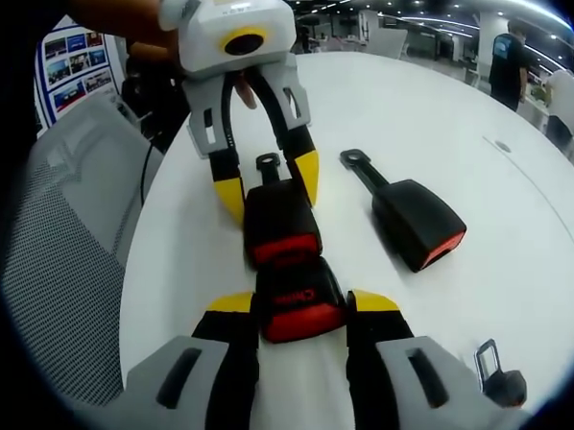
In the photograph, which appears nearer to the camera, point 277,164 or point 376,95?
point 277,164

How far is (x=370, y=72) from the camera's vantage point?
1.874 feet

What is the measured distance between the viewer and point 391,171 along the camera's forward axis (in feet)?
0.642

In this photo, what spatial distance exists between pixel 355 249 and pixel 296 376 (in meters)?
0.100

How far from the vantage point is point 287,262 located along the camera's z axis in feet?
0.424

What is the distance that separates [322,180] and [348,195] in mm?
32

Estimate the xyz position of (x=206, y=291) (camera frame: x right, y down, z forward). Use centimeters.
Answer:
(-6.1, 5.9, 13.9)

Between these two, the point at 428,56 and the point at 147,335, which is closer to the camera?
the point at 147,335

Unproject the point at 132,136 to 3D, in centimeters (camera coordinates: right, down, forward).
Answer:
(-27.6, -13.4, 26.3)

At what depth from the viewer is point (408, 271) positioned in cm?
12.4

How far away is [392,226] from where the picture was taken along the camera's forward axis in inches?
5.43

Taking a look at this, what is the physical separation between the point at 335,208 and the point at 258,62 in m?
0.135

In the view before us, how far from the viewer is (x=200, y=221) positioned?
0.190 meters

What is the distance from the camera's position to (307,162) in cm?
16.7

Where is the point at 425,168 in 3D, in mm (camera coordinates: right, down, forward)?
(161, -53, 192)

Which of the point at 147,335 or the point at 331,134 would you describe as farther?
the point at 331,134

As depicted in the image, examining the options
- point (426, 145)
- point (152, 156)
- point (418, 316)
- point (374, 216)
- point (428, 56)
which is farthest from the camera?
point (428, 56)

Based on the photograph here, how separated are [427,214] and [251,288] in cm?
13.7

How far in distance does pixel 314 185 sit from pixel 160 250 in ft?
0.530

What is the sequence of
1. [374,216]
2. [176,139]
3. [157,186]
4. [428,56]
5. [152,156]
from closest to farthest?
1. [374,216]
2. [157,186]
3. [152,156]
4. [176,139]
5. [428,56]

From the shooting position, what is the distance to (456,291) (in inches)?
4.05

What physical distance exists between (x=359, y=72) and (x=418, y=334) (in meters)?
0.792

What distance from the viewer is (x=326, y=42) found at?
391.8cm
